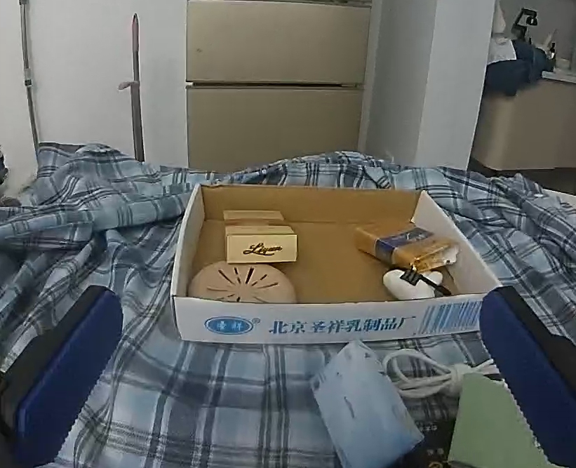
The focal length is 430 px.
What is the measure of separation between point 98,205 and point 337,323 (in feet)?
0.88

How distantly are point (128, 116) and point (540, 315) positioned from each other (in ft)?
5.43

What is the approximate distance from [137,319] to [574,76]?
73.01 inches

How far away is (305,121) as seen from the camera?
49.15 inches

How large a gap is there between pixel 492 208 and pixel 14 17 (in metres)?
1.79

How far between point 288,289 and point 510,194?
316 mm

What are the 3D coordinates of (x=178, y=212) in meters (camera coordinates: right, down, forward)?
(-0.115, -0.021, 0.444)

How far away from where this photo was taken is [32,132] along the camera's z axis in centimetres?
157.0

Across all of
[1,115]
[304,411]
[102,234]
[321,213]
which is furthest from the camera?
[1,115]

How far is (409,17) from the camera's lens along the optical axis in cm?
139.1

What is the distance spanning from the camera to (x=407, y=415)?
211 millimetres

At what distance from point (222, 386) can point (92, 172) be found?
0.33 meters

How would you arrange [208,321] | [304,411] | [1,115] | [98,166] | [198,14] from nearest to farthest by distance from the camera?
[304,411] → [208,321] → [98,166] → [198,14] → [1,115]

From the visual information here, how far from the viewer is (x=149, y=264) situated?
0.36 metres

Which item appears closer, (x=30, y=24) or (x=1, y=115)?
(x=30, y=24)

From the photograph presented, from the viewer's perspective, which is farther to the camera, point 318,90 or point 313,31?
point 318,90

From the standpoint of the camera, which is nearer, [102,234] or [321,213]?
[102,234]

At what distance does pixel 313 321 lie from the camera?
0.29 meters

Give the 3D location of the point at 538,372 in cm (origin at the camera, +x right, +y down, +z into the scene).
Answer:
(5.2, 3.2, 7.8)

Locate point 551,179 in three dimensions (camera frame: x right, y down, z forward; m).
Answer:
(1.532, -0.268, 2.169)

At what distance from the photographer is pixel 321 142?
129.3cm

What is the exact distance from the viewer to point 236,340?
0.29 metres

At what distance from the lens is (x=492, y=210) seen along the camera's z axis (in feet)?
1.58
